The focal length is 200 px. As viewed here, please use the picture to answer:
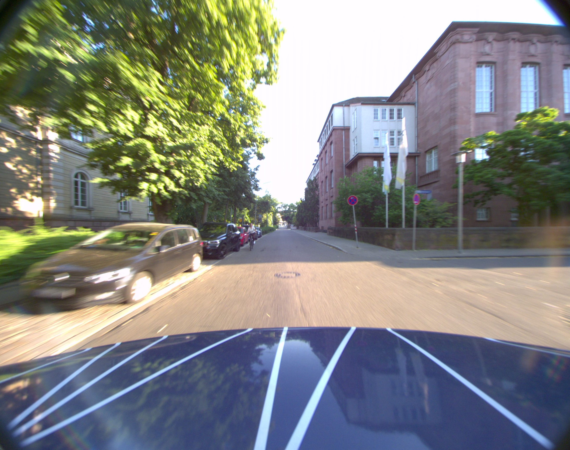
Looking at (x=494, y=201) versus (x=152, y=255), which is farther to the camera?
(x=494, y=201)

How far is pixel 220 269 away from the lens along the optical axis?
7.95 m

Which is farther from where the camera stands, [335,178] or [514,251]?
[335,178]

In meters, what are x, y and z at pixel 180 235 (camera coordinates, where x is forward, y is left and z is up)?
(6.13, 3.23, -0.26)

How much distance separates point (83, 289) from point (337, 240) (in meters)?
17.5

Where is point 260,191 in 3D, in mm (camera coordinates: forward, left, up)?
(25713, 3291, 4569)

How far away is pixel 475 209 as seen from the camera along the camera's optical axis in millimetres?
18090

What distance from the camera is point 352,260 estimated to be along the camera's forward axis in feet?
30.6

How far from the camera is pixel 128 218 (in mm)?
24462

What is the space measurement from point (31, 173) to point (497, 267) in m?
29.2

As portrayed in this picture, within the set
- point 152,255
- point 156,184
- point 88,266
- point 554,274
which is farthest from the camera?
point 156,184

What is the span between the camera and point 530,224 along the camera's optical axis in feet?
58.5

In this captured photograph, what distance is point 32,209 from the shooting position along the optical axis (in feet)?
50.7

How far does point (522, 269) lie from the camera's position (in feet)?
23.4

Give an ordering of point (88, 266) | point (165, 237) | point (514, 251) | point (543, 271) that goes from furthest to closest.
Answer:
point (514, 251) → point (543, 271) → point (165, 237) → point (88, 266)

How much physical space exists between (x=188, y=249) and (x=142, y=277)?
2.14 metres

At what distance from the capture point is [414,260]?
9.30 metres

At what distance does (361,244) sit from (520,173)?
43.3ft

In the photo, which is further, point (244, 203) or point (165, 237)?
point (244, 203)

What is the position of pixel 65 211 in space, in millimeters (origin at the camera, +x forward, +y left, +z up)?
(17335, 19083, 1389)

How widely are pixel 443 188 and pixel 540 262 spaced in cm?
1265

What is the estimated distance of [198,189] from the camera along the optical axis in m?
11.6

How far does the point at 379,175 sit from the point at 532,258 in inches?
549
